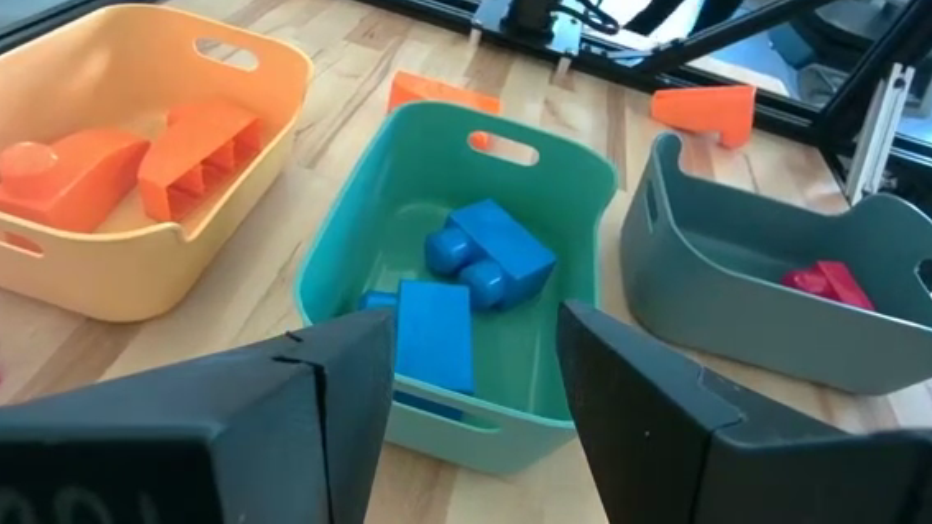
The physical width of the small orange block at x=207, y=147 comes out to 1.9 inches.
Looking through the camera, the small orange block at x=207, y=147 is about 13.3 inches away.
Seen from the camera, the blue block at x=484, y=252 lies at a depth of 12.8 inches.
